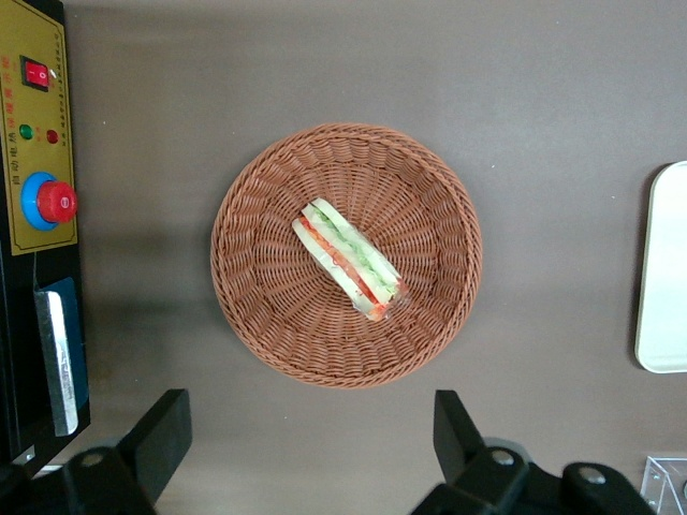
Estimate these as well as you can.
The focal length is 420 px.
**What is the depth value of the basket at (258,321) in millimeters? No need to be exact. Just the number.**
481

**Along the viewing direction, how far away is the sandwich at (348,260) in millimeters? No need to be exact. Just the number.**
410

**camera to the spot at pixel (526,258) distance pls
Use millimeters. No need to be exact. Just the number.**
503

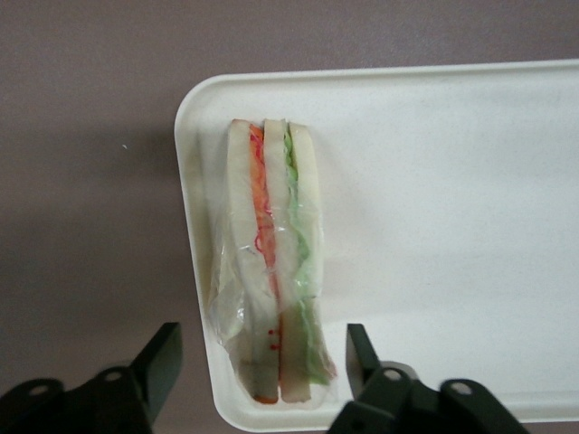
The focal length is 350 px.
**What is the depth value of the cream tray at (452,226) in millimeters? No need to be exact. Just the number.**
234

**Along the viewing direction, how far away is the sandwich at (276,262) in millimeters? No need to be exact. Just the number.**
165

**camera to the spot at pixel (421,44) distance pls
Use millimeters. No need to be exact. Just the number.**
200

